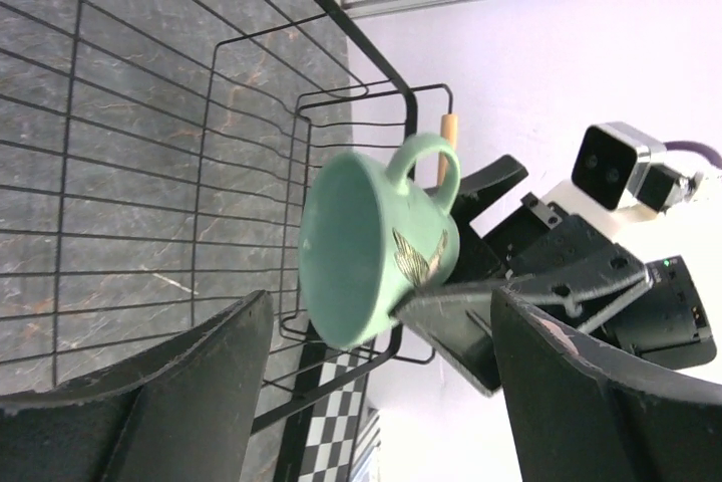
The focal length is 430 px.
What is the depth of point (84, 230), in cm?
31.5
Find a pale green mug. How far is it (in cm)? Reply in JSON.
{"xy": [379, 243], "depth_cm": 18.3}
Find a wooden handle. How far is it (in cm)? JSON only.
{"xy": [450, 119], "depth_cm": 49.9}
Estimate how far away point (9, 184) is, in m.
0.27
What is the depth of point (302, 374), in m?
0.58
